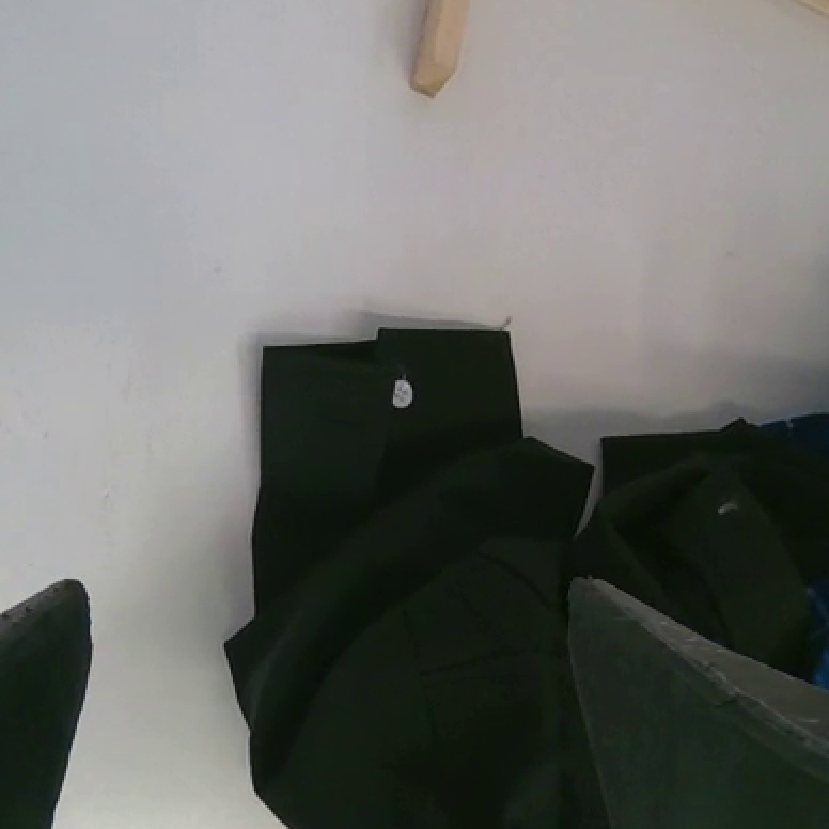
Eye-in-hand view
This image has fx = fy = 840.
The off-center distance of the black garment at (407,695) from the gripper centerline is 2.3 cm right.
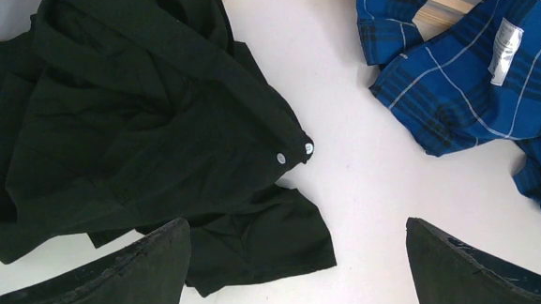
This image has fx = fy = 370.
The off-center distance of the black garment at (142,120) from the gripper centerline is 12.7 cm left.
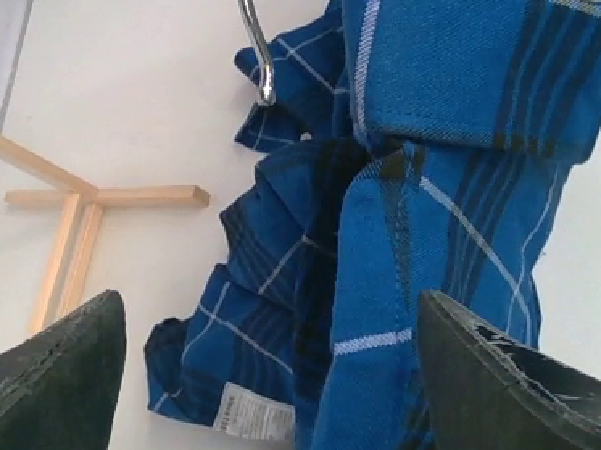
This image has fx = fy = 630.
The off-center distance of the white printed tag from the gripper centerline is 1.6 cm left.
